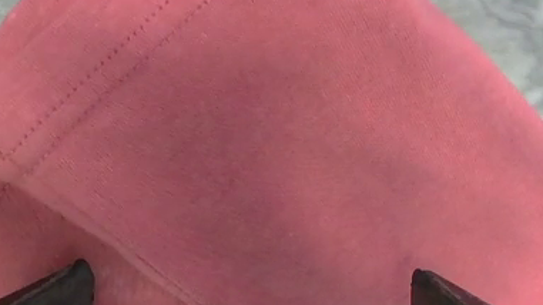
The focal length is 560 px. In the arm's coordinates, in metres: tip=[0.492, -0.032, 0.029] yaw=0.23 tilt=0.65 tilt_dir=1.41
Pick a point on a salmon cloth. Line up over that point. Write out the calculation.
Salmon cloth: pixel (223, 109)
Going straight down, the gripper lands at: (239, 265)
Error right in the picture: about -0.004 m
Error up in the picture: about 0.044 m
Picture right, in the arm's axes = (cos(yaw), sin(yaw)) = (cos(0.23), sin(0.23)) = (0.974, 0.228)
Picture up, in the arm's axes = (-sin(yaw), cos(yaw)) = (-0.228, 0.974)
Move = error right * picture right + error up * picture up = -0.004 * (0.974, 0.228) + 0.044 * (-0.228, 0.974) = (-0.014, 0.042) m
Goal = tip + move = (0.492, -0.032) + (-0.014, 0.042) = (0.478, 0.010) m
Distance to move = sqrt((-0.014)^2 + 0.042^2) = 0.044 m
Already lined up (within 0.02 m)? 0.044 >= 0.02, so no
